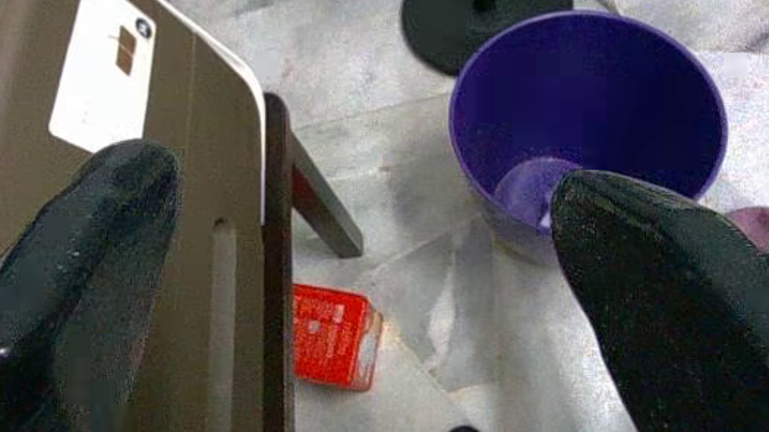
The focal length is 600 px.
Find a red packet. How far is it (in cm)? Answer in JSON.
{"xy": [333, 336], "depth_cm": 74.8}
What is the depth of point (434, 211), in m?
0.899
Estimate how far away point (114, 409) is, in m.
0.079
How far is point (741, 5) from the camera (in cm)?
92.6
